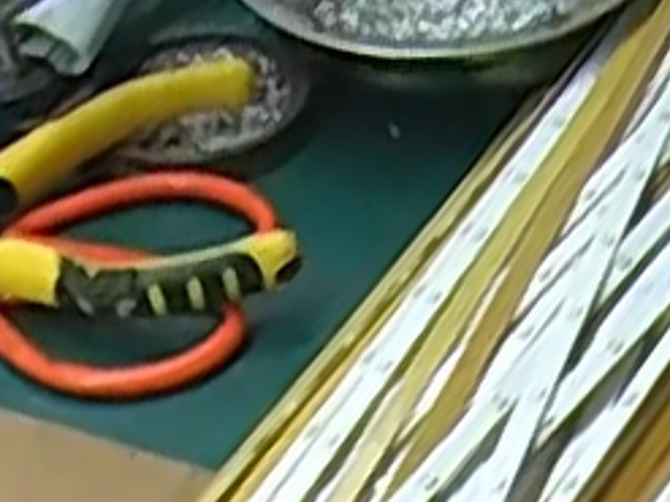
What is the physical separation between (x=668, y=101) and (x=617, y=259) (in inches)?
2.53

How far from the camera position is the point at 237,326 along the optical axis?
420 mm

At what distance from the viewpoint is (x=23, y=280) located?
0.423 meters

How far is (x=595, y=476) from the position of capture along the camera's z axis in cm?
33.0

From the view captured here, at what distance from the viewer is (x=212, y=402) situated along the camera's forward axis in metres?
0.409

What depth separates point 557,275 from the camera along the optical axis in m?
0.378

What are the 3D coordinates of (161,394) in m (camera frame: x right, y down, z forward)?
(-0.042, 0.035, 0.414)

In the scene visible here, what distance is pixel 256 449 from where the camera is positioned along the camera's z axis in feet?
1.212

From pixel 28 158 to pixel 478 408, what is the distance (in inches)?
6.37

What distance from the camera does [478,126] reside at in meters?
0.470

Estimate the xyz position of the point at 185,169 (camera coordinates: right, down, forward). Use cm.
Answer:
(-4.0, -2.2, 45.7)

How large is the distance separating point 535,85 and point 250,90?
0.080 metres

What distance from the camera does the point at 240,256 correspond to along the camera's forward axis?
413 mm

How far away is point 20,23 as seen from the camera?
1.577 feet

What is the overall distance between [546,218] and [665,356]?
2.34 inches

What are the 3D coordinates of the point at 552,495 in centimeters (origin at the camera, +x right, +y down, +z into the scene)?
(4.3, 4.8, 32.7)
